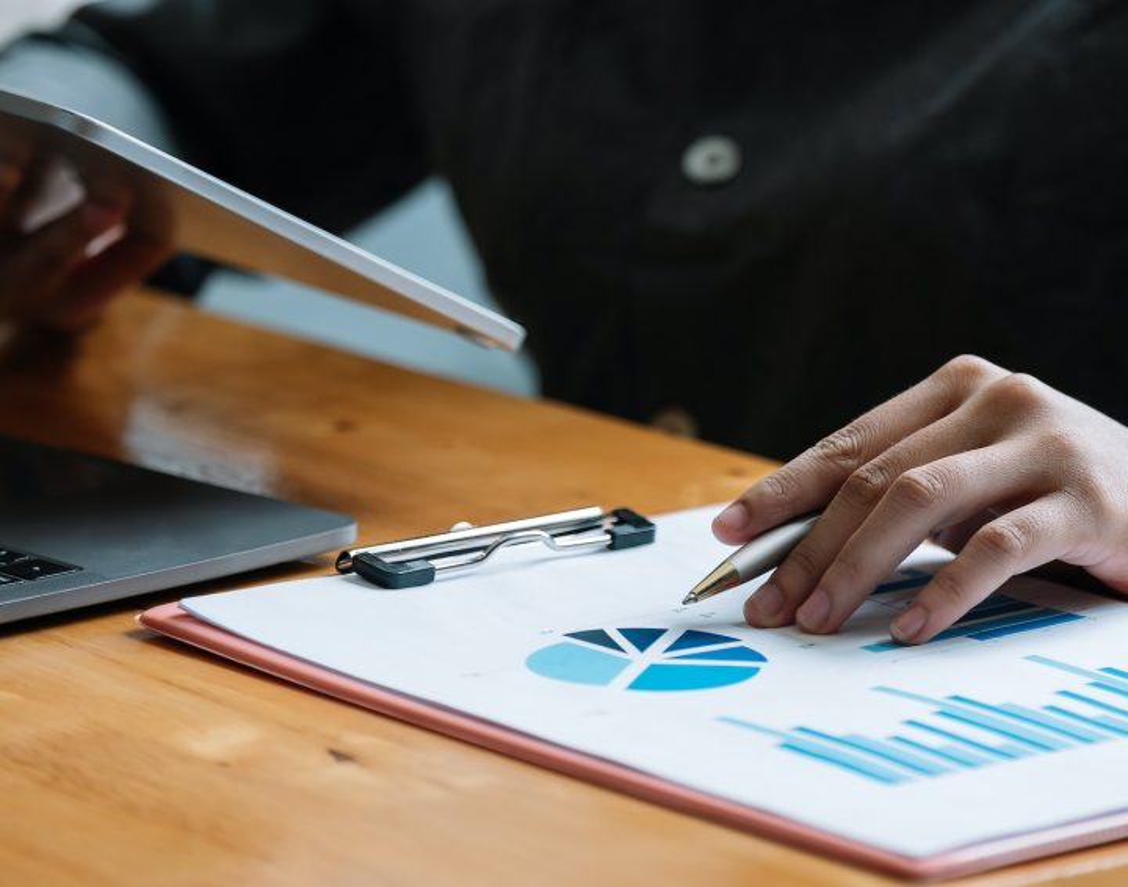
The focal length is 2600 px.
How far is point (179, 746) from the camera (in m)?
0.636
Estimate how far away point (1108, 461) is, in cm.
73.5
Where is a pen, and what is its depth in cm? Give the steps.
Location: (752, 558)
Edges: (682, 602), (820, 514)
Apparent span = sqrt((820 - 682)^2 + (602 - 514)^2) = 164 px
Physical span ≈ 4.5 cm
Depth = focal length * physical span / apparent span = 2600 * 4.5 / 164 = 71.3 cm
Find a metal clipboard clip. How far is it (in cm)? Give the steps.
Location: (491, 541)
Edges: (337, 569), (654, 525)
Apparent span = sqrt((654 - 337)^2 + (569 - 525)^2) = 320 px
Physical span ≈ 9.2 cm
Depth = focal length * physical span / apparent span = 2600 * 9.2 / 320 = 74.7 cm
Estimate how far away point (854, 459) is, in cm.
74.7
